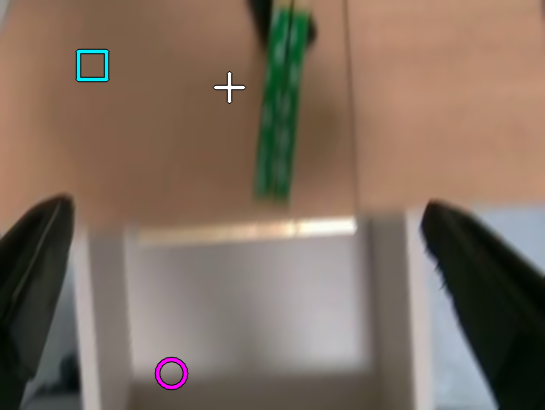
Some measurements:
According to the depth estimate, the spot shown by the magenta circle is 595 mm from the camera.
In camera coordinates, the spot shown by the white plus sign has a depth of 217 mm.
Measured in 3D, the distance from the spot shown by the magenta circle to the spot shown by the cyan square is 482 mm.
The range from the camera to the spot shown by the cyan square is 211 mm.
